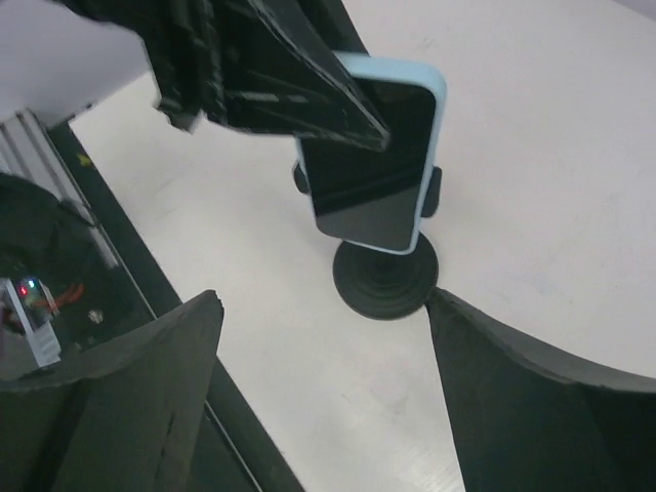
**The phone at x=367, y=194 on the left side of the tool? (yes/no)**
no

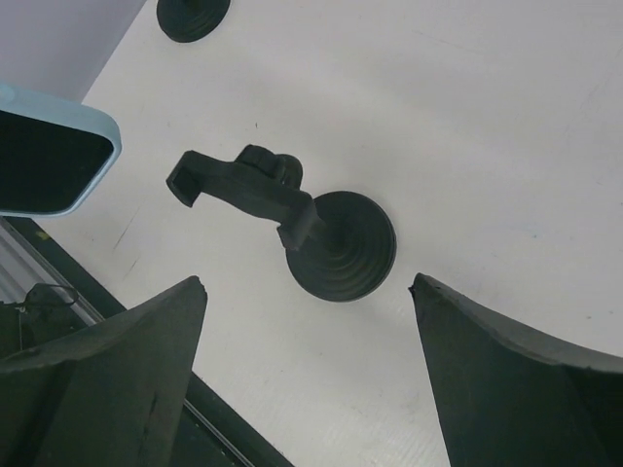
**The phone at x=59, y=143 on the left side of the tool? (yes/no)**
yes

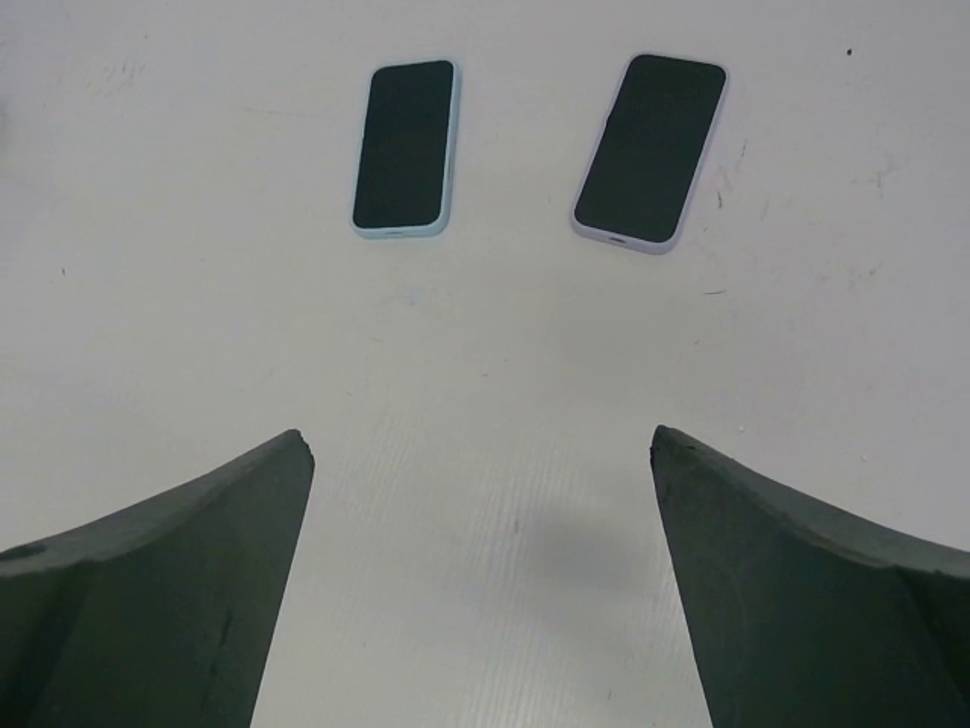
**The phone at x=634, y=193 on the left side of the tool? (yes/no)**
no

